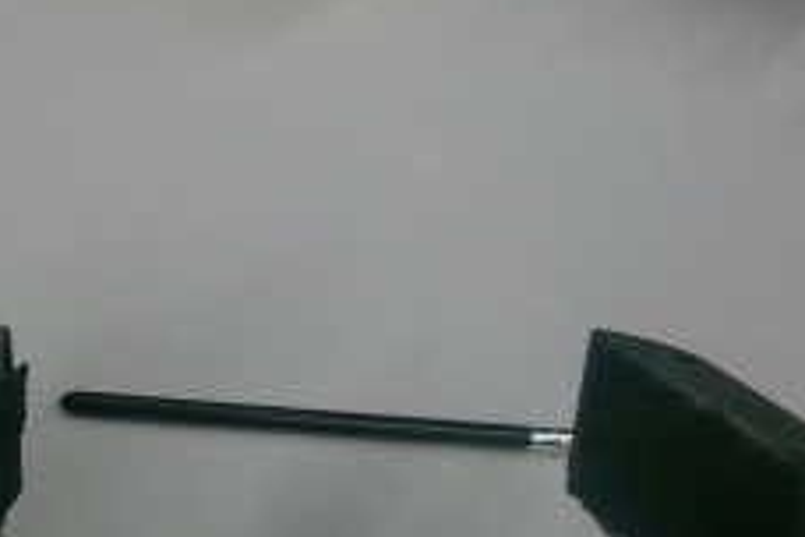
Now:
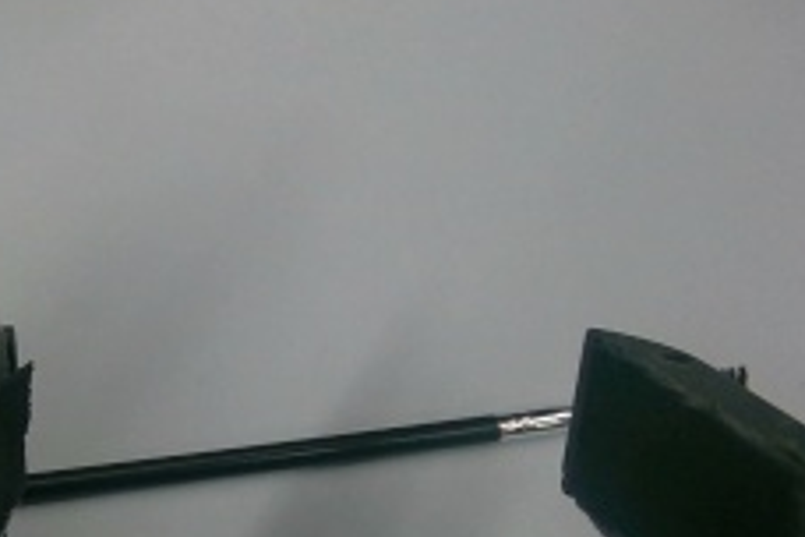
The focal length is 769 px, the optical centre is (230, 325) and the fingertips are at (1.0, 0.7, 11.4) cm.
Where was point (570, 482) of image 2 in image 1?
[574, 482]
